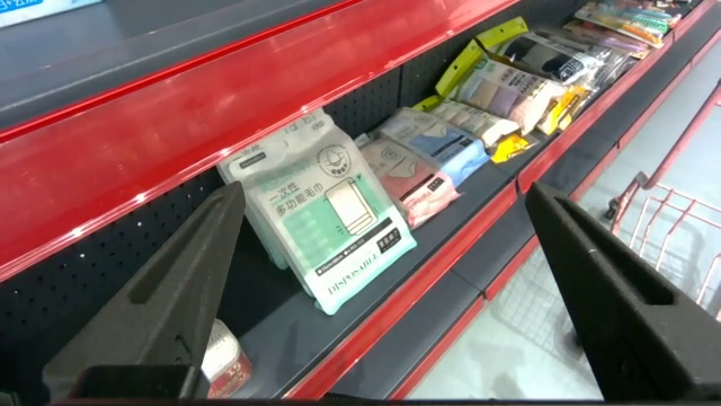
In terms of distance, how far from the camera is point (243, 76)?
159 mm

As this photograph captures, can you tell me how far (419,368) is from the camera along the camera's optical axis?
34.55 inches

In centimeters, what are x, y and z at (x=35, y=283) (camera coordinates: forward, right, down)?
(48.0, -41.9, 9.3)

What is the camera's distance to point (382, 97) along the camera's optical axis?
785 mm

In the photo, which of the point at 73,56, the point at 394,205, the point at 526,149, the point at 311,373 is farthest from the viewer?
the point at 526,149

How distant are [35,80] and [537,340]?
3.682 ft

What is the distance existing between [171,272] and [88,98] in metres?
0.087

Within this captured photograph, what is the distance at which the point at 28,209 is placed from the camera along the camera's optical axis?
0.430 ft

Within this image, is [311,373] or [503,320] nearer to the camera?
[311,373]

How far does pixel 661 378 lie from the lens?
0.230ft

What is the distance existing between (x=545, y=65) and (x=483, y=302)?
632mm

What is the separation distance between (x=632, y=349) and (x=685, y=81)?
2334 millimetres

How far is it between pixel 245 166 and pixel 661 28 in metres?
1.199

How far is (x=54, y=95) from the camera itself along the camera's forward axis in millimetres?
127

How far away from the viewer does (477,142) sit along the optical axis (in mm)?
687

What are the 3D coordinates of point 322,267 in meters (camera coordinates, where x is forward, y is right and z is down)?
(0.508, -0.049, 0.077)

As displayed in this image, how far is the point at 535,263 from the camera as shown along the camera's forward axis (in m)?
1.125

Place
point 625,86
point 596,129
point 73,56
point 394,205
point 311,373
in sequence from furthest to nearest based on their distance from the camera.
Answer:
point 596,129 → point 625,86 → point 394,205 → point 311,373 → point 73,56

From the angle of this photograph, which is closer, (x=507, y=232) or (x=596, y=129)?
(x=507, y=232)

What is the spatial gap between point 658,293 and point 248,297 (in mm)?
517

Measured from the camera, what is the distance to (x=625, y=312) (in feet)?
0.261

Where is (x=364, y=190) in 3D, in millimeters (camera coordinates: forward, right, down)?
(556, 9, -32)

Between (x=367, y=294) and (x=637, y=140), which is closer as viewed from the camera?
(x=367, y=294)
